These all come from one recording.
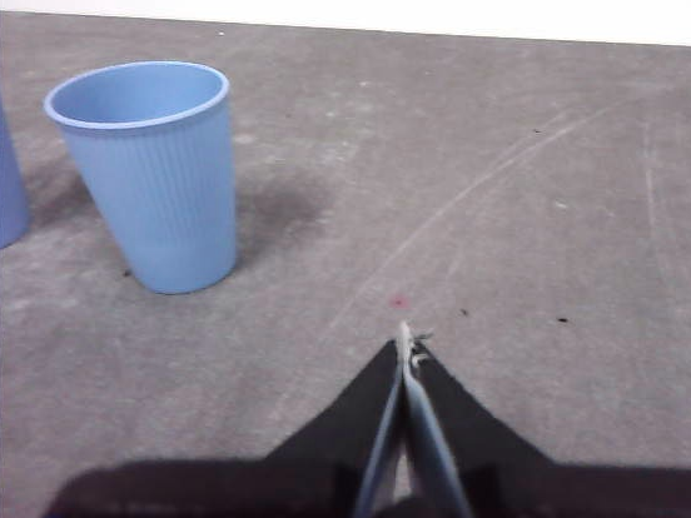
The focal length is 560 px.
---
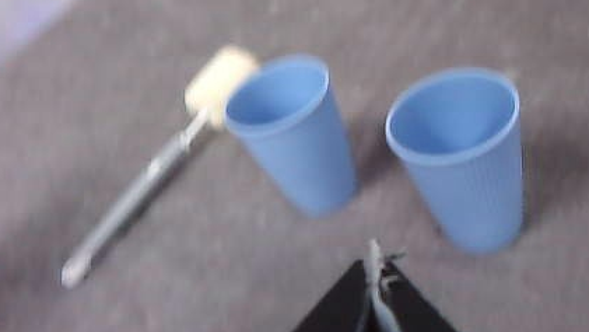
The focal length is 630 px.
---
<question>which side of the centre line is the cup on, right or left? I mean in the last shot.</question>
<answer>right</answer>
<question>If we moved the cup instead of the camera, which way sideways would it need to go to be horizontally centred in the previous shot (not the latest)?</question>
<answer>right</answer>
